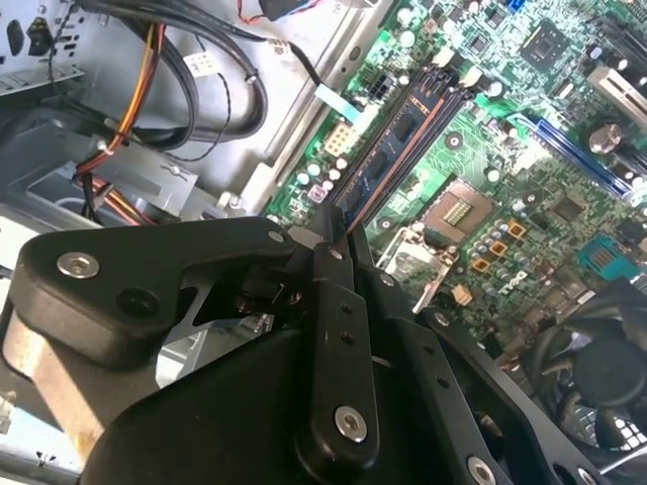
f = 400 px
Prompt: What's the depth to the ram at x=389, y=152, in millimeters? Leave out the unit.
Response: 263

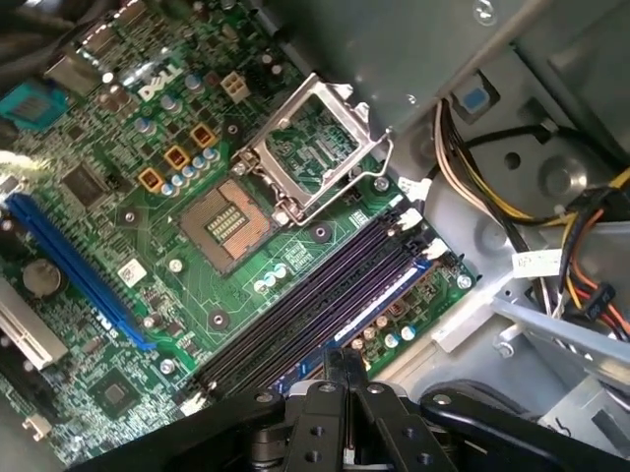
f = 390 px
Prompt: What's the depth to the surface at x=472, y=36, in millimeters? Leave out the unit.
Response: 98

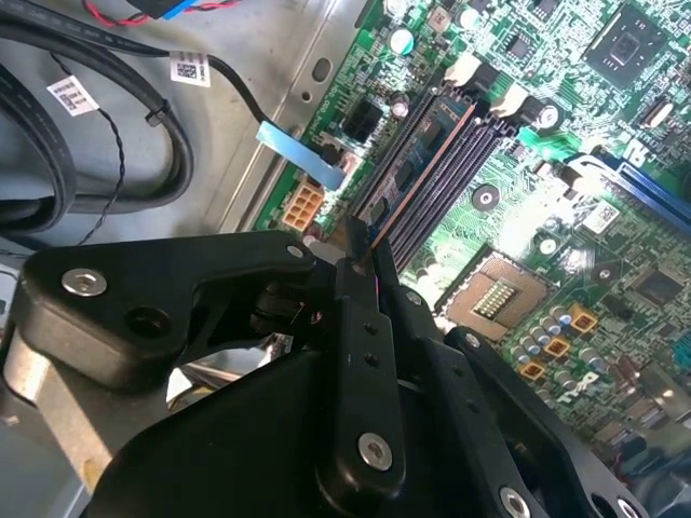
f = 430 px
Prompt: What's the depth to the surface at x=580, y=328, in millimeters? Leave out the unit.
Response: 208

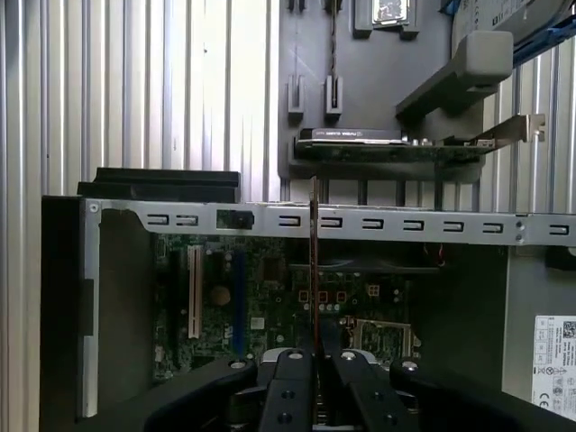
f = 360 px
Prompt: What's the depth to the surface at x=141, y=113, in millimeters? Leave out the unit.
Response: 351

